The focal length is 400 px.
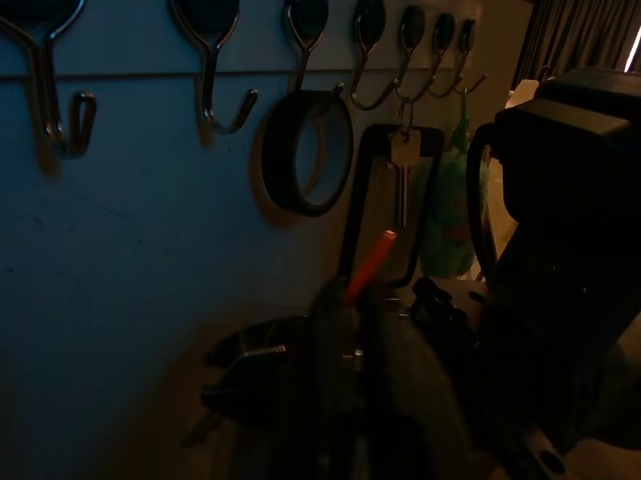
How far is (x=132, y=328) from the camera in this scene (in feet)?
0.423

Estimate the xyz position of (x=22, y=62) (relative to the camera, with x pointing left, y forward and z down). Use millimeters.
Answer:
(60, 80, -36)

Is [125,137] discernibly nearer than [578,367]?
Yes

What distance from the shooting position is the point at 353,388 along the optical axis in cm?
7.3

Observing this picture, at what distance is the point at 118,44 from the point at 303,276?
13.2 cm

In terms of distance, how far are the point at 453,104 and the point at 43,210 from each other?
0.253 m

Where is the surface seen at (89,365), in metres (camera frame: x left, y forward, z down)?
(0.070, 0.121, 0.037)

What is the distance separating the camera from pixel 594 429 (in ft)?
0.475

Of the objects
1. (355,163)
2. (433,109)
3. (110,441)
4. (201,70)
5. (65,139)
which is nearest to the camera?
(65,139)

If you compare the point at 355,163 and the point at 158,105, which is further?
the point at 355,163

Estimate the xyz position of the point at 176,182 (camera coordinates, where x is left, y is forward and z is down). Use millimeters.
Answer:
(43, 123, -18)

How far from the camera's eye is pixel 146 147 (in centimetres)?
11.0

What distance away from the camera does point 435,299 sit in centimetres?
15.6

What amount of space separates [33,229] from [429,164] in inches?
7.99

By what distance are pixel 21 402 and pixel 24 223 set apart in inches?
2.04

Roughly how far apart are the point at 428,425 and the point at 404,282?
0.218m

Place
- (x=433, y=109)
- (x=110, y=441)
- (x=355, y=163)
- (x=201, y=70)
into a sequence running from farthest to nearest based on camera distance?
(x=433, y=109)
(x=355, y=163)
(x=110, y=441)
(x=201, y=70)

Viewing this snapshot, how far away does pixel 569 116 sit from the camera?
107mm

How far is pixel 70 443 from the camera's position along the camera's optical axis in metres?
0.126

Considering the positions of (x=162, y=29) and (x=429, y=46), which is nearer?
(x=162, y=29)

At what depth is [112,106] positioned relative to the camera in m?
0.099

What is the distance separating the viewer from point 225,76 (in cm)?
12.3
